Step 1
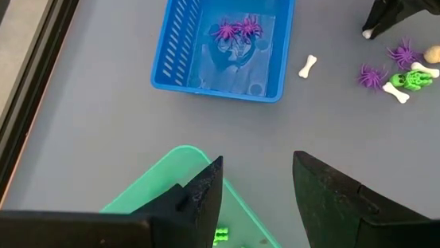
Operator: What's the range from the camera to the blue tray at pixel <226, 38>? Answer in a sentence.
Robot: From the lens, the blue tray at pixel <226, 38> is about 27.7 centimetres away.
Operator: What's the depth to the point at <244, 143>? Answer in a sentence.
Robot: In camera coordinates, the point at <244, 143> has a depth of 25.8 centimetres.
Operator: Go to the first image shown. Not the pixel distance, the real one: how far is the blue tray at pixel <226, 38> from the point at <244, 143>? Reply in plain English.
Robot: Straight-line distance, the blue tray at pixel <226, 38> to the point at <244, 143>: 11.5 centimetres.
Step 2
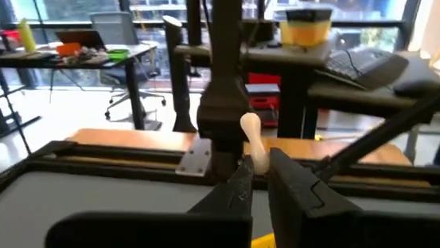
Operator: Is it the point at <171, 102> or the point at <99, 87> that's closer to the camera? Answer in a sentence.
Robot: From the camera's viewpoint, the closer of the point at <171, 102> and the point at <99, 87> is the point at <171, 102>.
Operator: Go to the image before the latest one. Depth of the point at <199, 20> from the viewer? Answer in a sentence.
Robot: The point at <199, 20> lies at roughly 28.5 centimetres from the camera.
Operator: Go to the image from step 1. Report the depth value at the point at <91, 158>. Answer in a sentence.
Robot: The distance from the camera to the point at <91, 158> is 28.0 centimetres.
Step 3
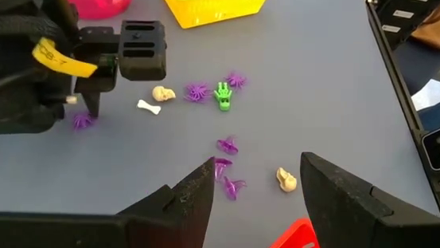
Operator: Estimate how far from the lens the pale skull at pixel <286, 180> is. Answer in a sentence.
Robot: The camera sees the pale skull at pixel <286, 180> at a depth of 24.7 centimetres.
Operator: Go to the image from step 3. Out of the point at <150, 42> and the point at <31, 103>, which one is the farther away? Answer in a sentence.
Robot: Comparing how far the point at <150, 42> and the point at <31, 103> are from the camera, the farther is the point at <150, 42>.
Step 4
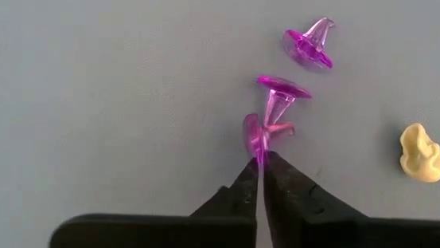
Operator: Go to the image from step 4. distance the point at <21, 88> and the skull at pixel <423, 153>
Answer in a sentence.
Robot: The direct distance between the point at <21, 88> and the skull at pixel <423, 153> works out to 16.7 centimetres.
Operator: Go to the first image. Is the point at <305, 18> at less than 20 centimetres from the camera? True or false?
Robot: false
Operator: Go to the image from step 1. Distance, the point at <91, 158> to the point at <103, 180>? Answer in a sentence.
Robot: From the point at <91, 158> to the point at <103, 180> it is 2.8 centimetres.
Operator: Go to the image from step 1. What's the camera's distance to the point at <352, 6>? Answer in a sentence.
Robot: The estimated depth of the point at <352, 6> from the camera is 26.5 centimetres.
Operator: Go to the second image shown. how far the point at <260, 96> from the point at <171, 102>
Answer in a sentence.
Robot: Taking depth into account, the point at <260, 96> and the point at <171, 102> are 109.9 centimetres apart.
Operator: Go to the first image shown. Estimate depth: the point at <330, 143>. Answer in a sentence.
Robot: The depth of the point at <330, 143> is 24.5 centimetres.
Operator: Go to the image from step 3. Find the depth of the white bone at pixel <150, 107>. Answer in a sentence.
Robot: The camera's distance to the white bone at pixel <150, 107> comes out to 27.8 centimetres.
